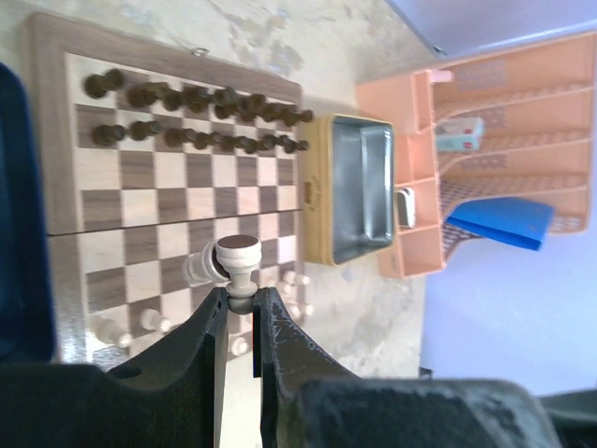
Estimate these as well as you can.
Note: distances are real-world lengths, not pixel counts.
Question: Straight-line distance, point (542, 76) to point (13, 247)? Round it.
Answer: 0.83 meters

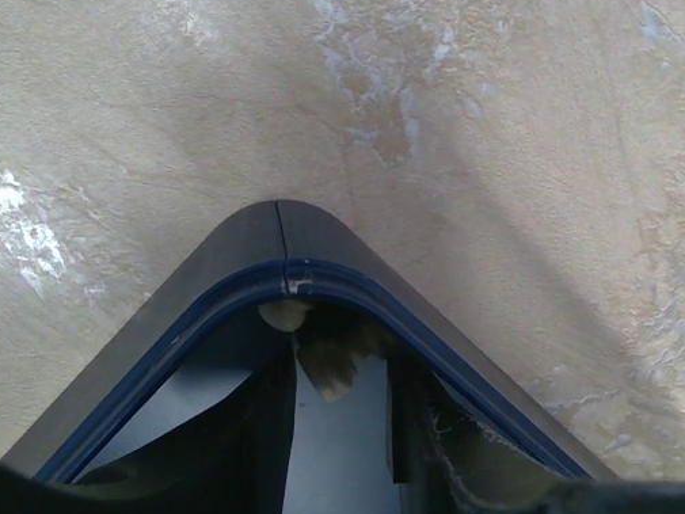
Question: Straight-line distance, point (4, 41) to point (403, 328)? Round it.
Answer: 0.10 meters

